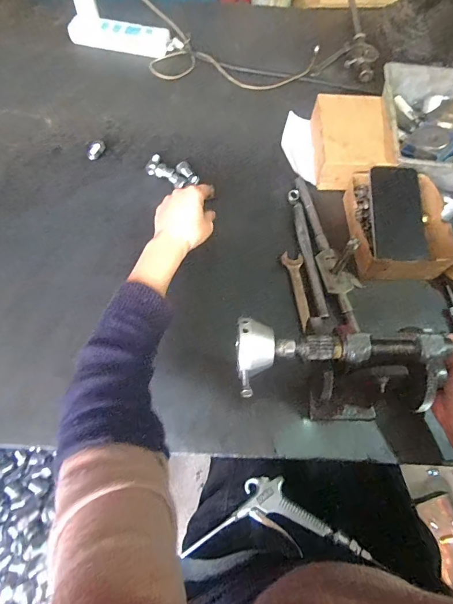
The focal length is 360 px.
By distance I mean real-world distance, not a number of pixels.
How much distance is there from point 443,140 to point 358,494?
58.0cm

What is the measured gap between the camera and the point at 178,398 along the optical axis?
0.46m

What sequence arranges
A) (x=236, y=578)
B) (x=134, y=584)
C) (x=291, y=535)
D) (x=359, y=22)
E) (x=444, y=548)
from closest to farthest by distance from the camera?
(x=134, y=584), (x=236, y=578), (x=291, y=535), (x=359, y=22), (x=444, y=548)

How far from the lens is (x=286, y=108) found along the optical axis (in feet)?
2.40

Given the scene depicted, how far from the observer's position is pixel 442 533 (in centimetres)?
93.8

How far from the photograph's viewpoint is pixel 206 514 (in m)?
0.54

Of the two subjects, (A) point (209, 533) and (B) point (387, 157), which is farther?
(B) point (387, 157)

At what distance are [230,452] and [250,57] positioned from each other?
31.26 inches

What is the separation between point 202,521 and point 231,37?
920 mm

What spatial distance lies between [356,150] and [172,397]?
48.3 centimetres

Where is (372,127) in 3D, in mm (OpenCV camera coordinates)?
(247, -297, 609)

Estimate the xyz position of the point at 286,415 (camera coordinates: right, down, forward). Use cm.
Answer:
(7.7, 14.5, 45.8)

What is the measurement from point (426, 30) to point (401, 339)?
797 millimetres

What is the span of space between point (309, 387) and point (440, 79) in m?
0.66

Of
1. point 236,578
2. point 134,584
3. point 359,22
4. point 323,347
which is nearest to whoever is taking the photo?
point 134,584

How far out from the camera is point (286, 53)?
0.78 metres

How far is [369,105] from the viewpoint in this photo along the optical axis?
2.081ft

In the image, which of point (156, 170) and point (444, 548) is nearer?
point (156, 170)

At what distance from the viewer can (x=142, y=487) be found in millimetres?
247

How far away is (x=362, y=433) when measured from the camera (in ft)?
1.48

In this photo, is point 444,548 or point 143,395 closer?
point 143,395

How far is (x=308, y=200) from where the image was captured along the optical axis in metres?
0.60

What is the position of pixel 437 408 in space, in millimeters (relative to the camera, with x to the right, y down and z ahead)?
(247, 126, 421)
